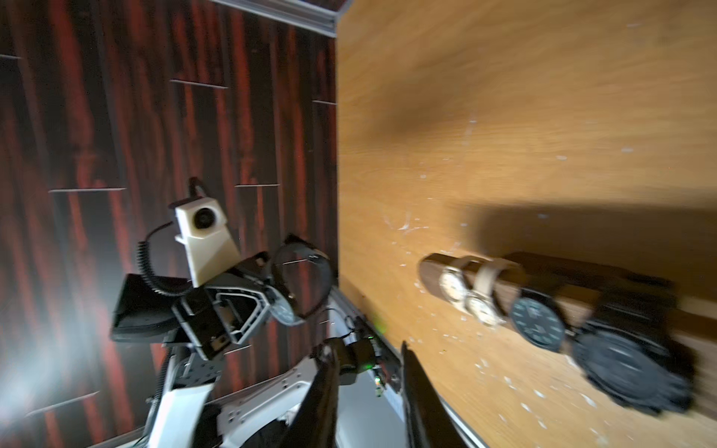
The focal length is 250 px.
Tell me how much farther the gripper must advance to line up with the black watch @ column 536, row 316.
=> 7.9cm.
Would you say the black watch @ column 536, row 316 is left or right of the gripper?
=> Right.
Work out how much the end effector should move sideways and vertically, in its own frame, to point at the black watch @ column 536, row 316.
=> Right: 13.1cm, down: 5.7cm.
